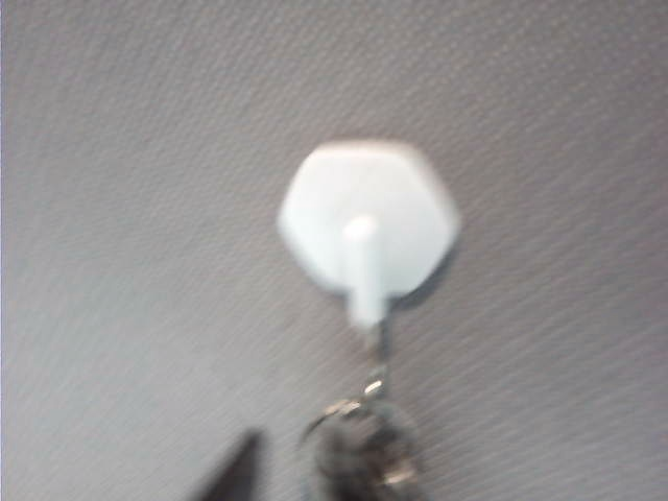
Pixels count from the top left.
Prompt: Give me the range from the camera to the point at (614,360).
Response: Approximately 8.6 cm.

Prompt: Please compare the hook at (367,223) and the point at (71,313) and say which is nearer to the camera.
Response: The nearer one is the hook at (367,223).

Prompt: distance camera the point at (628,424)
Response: That's 9.1 cm.

